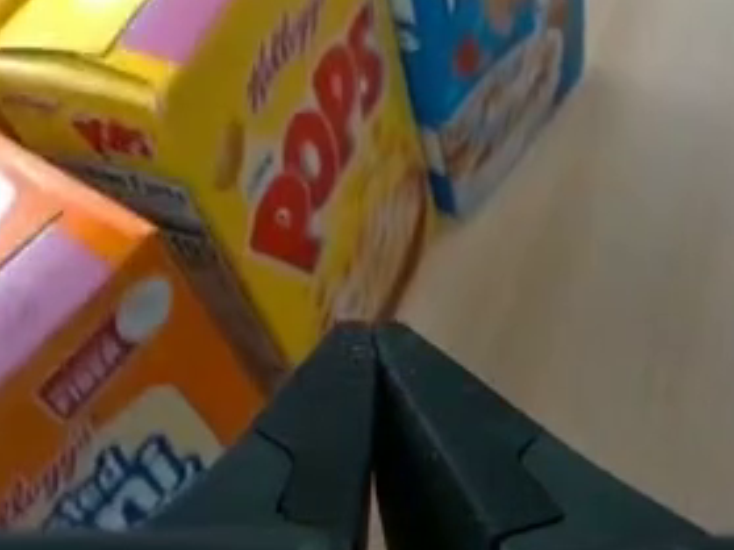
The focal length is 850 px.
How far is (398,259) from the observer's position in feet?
0.746

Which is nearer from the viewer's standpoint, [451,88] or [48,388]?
[48,388]

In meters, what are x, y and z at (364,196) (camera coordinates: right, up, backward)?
(-0.001, 0.018, -0.196)

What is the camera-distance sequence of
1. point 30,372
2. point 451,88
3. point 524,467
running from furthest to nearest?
point 451,88
point 30,372
point 524,467

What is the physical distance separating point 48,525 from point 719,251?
181 millimetres

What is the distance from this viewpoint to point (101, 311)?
0.108m

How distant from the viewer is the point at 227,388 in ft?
0.446

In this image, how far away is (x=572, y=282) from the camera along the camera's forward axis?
232 mm

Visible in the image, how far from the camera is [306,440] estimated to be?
72 millimetres

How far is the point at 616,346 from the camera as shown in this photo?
0.722 feet

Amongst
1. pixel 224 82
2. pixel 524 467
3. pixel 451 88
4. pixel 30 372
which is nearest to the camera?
pixel 524 467

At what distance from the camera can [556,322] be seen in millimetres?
227

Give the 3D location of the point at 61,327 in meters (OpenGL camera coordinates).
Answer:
(-0.038, -0.007, -0.105)

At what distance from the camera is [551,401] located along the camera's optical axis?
21.5cm

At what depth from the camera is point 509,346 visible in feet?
0.738

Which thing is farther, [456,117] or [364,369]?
[456,117]

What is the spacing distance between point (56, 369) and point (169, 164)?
0.136 ft

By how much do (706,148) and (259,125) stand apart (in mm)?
150

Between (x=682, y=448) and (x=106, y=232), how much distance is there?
149 mm

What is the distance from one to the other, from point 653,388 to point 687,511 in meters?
0.030

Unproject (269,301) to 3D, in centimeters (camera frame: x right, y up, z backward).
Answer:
(-2.0, -0.5, -16.9)

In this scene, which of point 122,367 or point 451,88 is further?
point 451,88

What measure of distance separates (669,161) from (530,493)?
201mm
